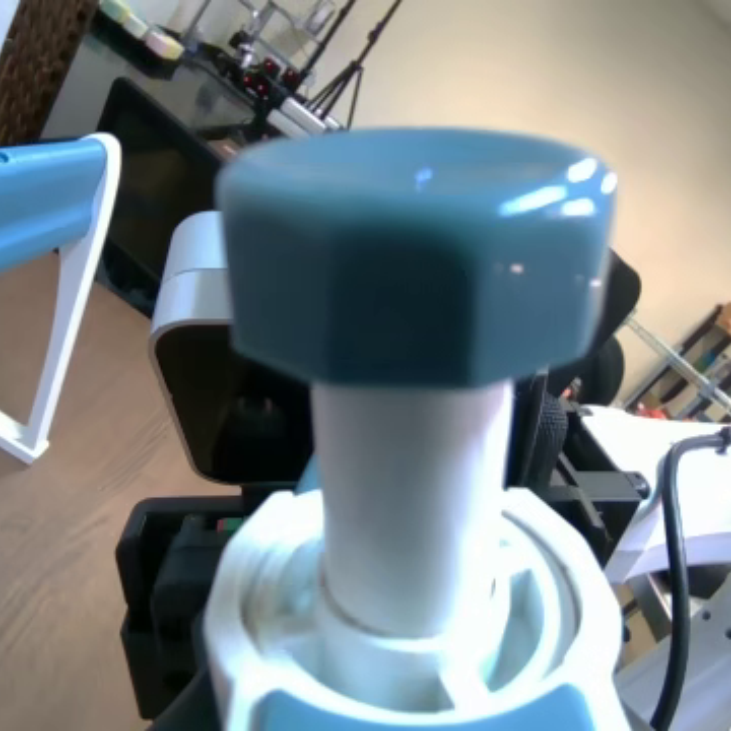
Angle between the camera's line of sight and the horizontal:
18 degrees
